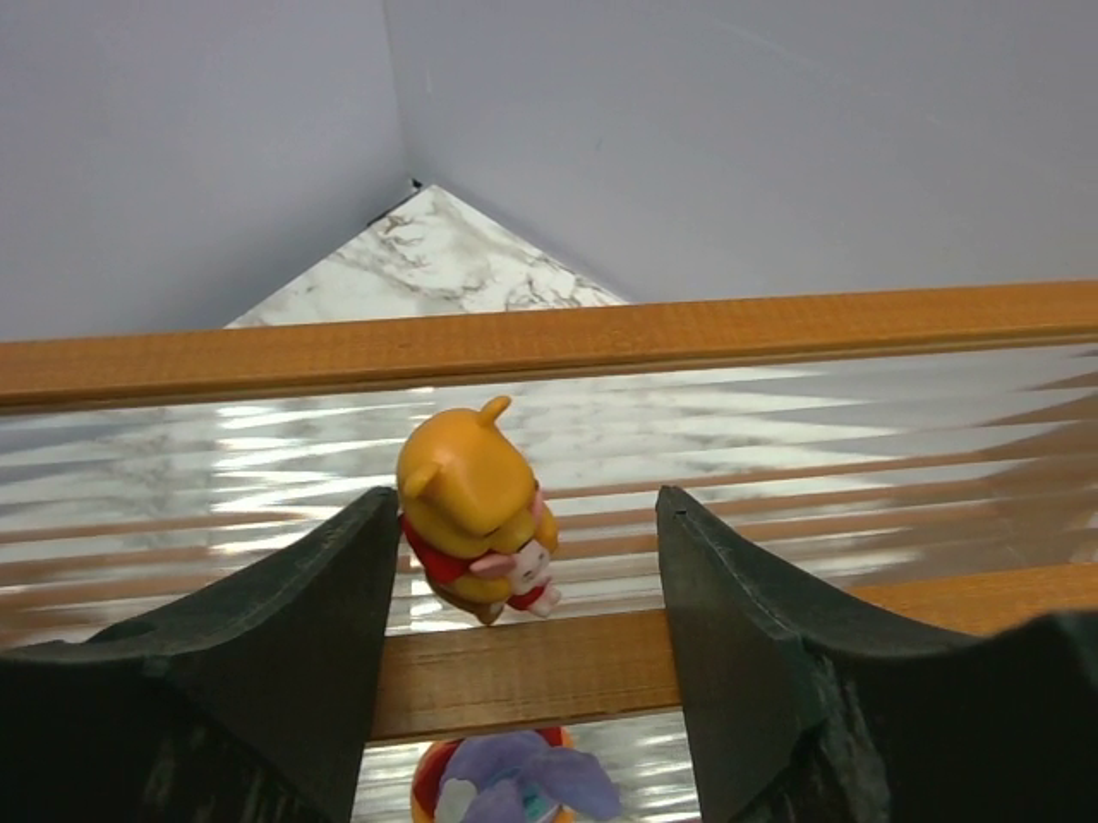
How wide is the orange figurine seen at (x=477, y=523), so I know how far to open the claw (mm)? 27 mm
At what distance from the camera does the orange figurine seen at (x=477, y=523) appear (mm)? 112 mm
